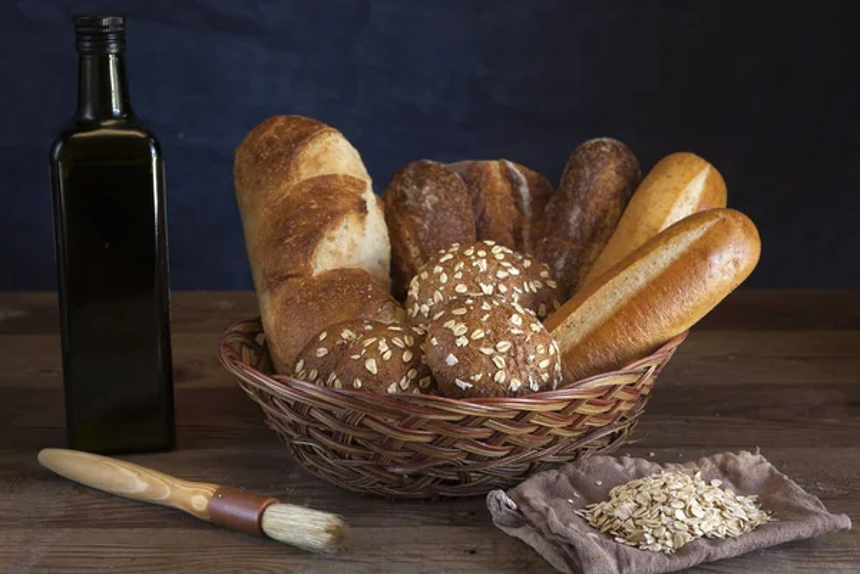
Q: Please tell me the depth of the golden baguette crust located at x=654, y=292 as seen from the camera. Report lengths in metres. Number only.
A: 1.23
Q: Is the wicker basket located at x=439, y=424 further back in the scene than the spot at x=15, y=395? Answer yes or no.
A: no
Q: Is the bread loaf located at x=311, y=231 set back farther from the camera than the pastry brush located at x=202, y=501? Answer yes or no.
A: yes
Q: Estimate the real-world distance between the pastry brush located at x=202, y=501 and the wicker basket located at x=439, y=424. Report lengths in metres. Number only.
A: 0.17
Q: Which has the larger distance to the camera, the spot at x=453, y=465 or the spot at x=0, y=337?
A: spot at x=0, y=337
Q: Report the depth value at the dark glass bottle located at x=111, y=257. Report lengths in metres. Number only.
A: 1.21
